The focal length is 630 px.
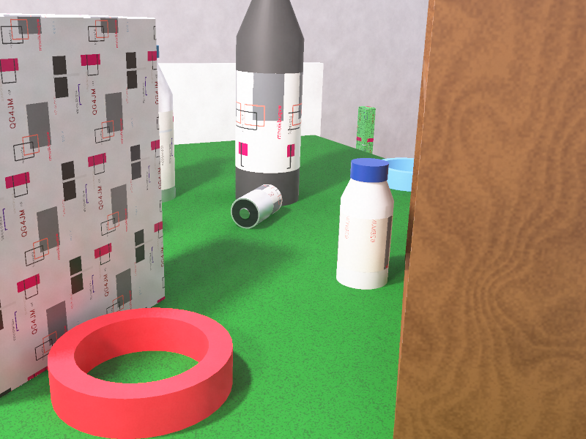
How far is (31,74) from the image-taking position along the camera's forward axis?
336 millimetres

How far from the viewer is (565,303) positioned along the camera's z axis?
265 mm

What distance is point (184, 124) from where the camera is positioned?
3.431ft

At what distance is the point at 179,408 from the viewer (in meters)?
0.328

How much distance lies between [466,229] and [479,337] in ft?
0.166

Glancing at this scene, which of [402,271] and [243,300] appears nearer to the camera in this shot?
[243,300]

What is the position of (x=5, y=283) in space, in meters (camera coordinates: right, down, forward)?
(-0.157, 0.035, 0.344)

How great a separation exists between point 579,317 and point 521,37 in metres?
0.119

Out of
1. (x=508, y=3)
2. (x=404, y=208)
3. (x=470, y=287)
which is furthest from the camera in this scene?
(x=404, y=208)

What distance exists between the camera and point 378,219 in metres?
0.495

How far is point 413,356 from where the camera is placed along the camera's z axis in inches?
11.25

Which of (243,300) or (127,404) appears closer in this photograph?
(127,404)

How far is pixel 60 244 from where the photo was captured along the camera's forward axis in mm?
375

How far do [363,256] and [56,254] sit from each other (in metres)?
0.236

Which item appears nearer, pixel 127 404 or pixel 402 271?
pixel 127 404

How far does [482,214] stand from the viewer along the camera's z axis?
0.261 metres

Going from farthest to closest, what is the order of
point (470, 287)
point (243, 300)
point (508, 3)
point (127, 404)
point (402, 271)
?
1. point (402, 271)
2. point (243, 300)
3. point (127, 404)
4. point (470, 287)
5. point (508, 3)

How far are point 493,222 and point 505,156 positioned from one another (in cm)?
2.8

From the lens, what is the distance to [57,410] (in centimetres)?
34.0

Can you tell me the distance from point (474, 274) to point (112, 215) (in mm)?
244

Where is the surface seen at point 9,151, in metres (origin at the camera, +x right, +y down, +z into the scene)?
(-0.149, -0.036, 0.332)

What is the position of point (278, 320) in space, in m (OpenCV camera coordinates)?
(-0.010, 0.073, 0.455)

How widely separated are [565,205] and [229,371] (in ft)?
0.668
